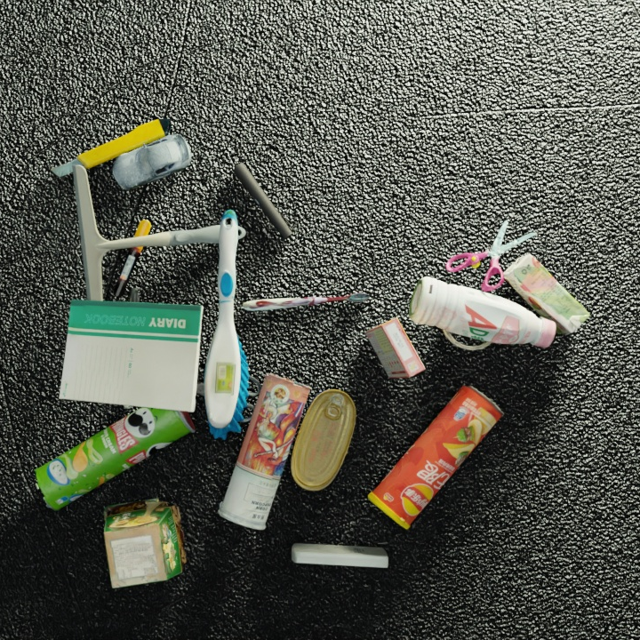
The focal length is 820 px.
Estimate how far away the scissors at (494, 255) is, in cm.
116.5
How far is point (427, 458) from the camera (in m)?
1.119
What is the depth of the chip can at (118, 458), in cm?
118.2
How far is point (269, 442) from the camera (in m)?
1.134
